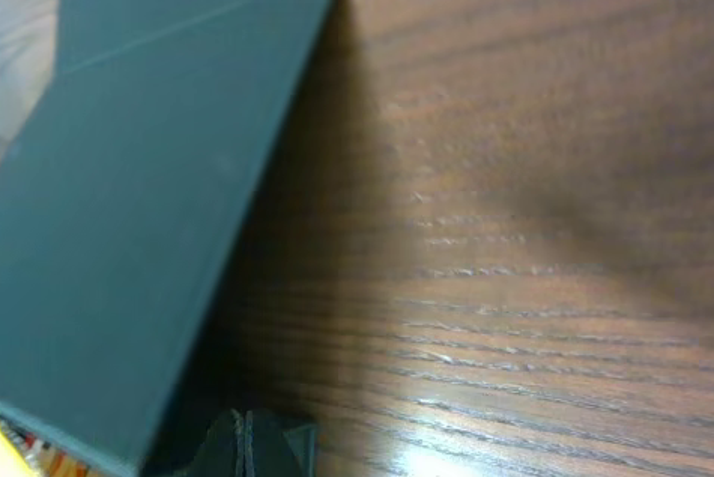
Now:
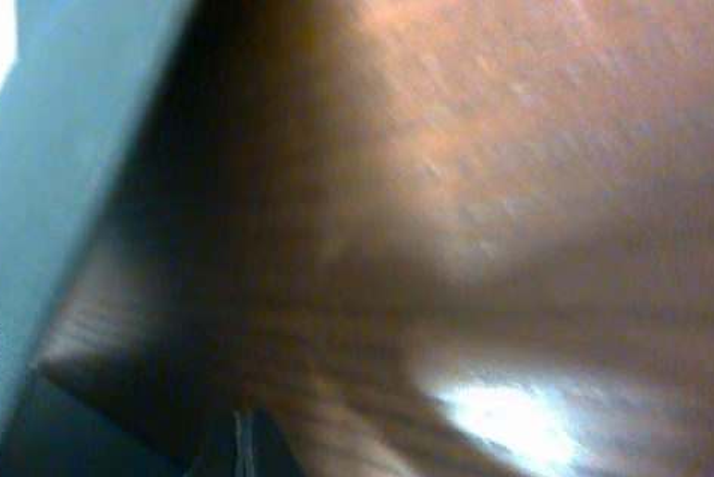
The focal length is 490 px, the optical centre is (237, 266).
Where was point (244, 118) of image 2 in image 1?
[294, 157]
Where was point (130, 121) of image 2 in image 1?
[266, 153]
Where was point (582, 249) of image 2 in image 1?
[493, 241]
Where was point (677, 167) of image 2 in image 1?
[532, 206]
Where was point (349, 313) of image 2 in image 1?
[363, 279]
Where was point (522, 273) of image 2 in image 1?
[464, 253]
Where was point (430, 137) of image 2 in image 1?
[420, 182]
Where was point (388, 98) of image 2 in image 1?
[396, 158]
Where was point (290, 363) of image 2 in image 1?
[318, 313]
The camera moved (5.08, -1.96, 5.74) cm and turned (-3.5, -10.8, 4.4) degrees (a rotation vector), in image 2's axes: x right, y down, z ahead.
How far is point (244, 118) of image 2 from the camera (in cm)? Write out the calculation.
In image 1: (294, 157)
Lens distortion: small
Corrected for the turn = (294, 157) rotated by (3.5, 10.8, -4.4) degrees = (382, 112)
Disparity in x = 382 - 244 = 138 px
Pixels from centre = 382 - 237 = 145 px
Depth = (focal length * move right - pixels from centre * move ahead) / disparity = (490 * 5.08 - 145 * 5.74) / 138 = (2489.2 - 832.3) / 138 = 1656.9 / 138 = 12.0 cm
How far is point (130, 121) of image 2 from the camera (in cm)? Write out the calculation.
In image 1: (266, 153)
Lens distortion: small
Corrected for the turn = (266, 153) rotated by (3.5, 10.8, -4.4) degrees = (352, 112)
Disparity in x = 352 - 130 = 222 px
Pixels from centre = 352 - 237 = 115 px
Depth = (focal length * move right - pixels from centre * move ahead) / disparity = (490 * 5.08 - 115 * 5.74) / 222 = (2489.2 - 660.1) / 222 = 1829.1 / 222 = 8.2 cm
